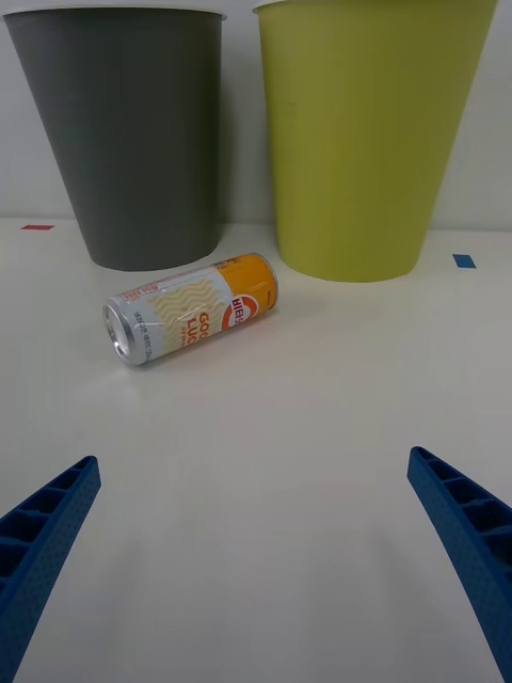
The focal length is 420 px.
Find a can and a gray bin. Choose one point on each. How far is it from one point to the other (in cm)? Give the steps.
Can: pixel (164, 316), depth ≈ 29.6 cm
Gray bin: pixel (132, 122), depth ≈ 37.1 cm
Gap in the image plane ≈ 18.4 cm
Depth gap = 37.1 − 29.6 = 7.5 cm
Total distance = √(gap in the image plane² + depth gap²) = √(18.4² + 7.5²) = 19.9 cm
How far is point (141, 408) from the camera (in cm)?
27.6
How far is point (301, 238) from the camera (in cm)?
42.3
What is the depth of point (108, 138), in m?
0.377
